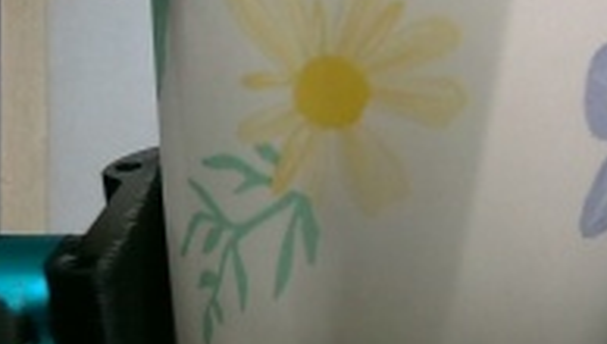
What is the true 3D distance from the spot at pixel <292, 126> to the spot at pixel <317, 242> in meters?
~0.012 m
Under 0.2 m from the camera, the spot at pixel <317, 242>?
yes
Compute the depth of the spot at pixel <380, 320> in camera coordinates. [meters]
~0.072 m
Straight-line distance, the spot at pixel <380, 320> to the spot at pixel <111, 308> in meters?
~0.030 m
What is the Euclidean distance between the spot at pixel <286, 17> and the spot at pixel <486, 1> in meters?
~0.019 m
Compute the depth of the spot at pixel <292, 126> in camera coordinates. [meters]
~0.070 m
